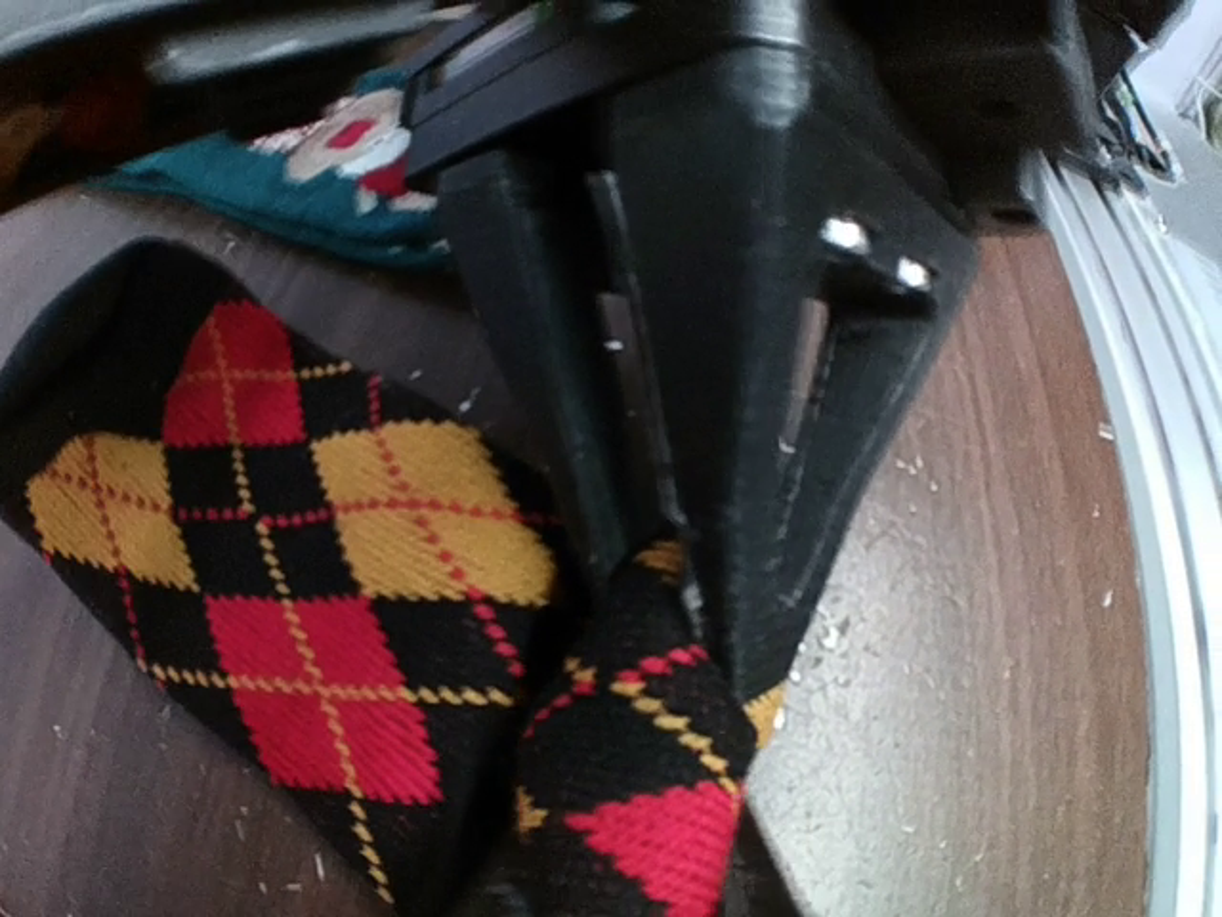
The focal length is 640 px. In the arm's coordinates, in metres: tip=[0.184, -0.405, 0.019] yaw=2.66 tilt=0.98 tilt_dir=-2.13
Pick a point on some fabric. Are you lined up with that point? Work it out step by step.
Fabric: pixel (325, 564)
Where the gripper would land if lowered vertically: (634, 804)
Offset right in the image ≈ -0.056 m
Offset up in the image ≈ 0.037 m
Image right, in the arm's axes = (cos(yaw), sin(yaw)) = (cos(2.66), sin(2.66)) = (-0.886, 0.463)
Image up, in the arm's axes = (-sin(yaw), cos(yaw)) = (-0.463, -0.886)
Move = offset right * image right + offset up * image up = -0.056 * (-0.886, 0.463) + 0.037 * (-0.463, -0.886) = (0.032, -0.059) m
Goal = tip + move = (0.184, -0.405) + (0.032, -0.059) = (0.216, -0.464) m
Length of the move = sqrt(0.032^2 + (-0.059)^2) = 0.067 m
Lined up (within 0.02 m)? 0.067 >= 0.02, so no
